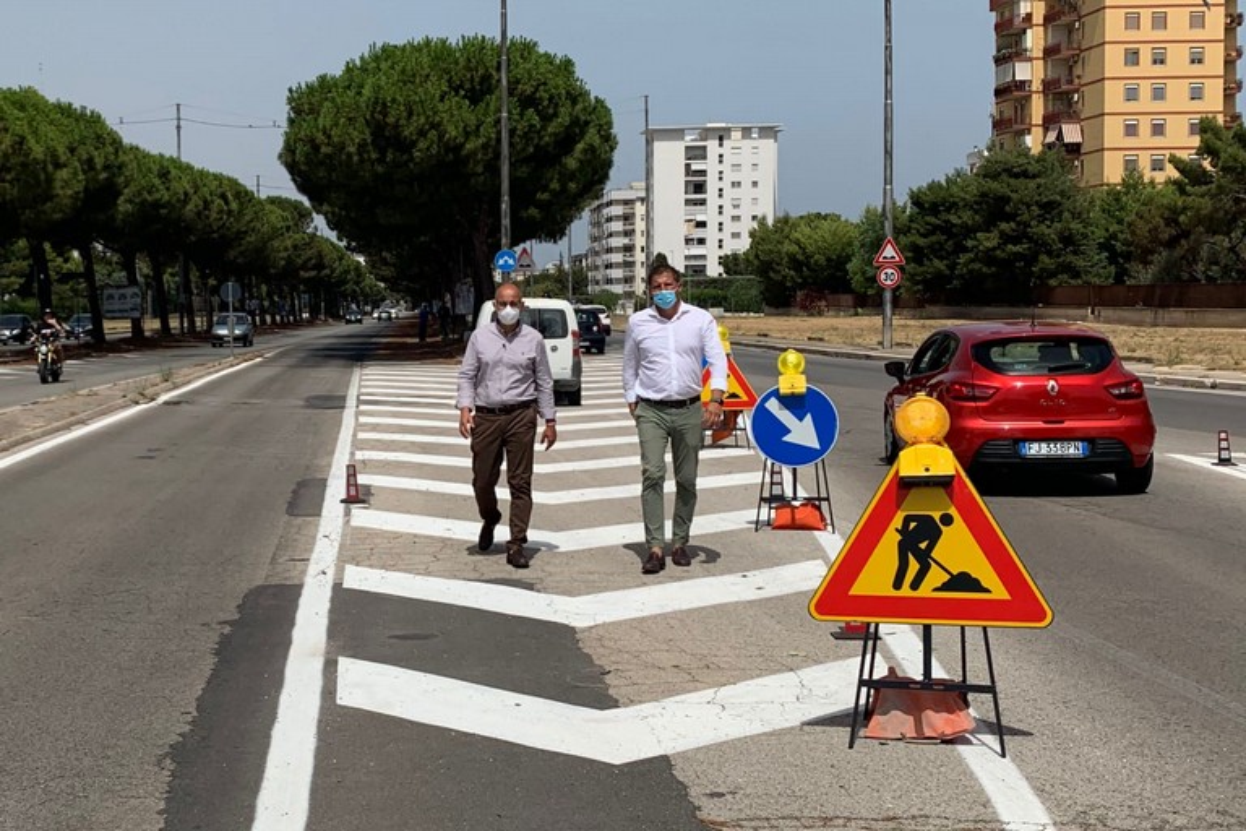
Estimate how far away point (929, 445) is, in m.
5.332
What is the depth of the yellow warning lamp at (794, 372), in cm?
1010.2
